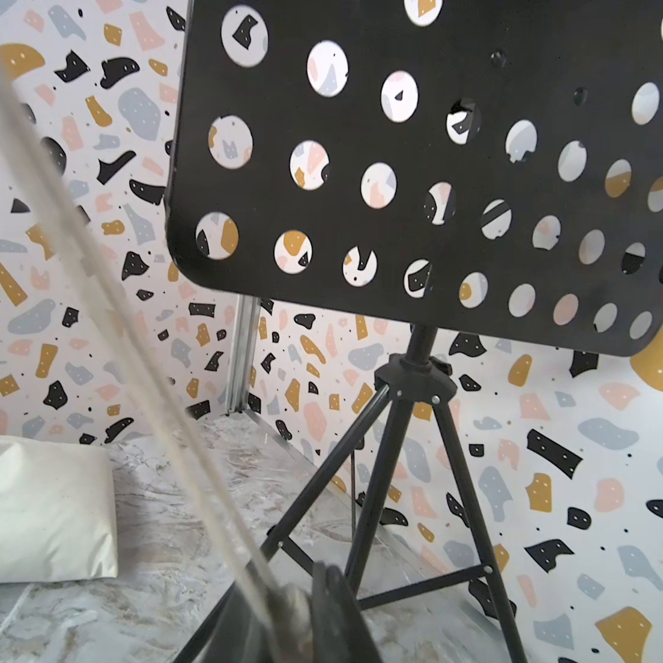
How far sideways, vertically and forward or back is the music stand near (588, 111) from the tool tip (m)? 0.179 metres to the right, 0.104 metres up and 0.224 metres forward in the hand's frame.
quick check: the tripod left or right of the tool tip Confirmed: right.
find the forward offset of the tripod from the fingertips along the tool axis
(in m) I'd say 0.214 metres.
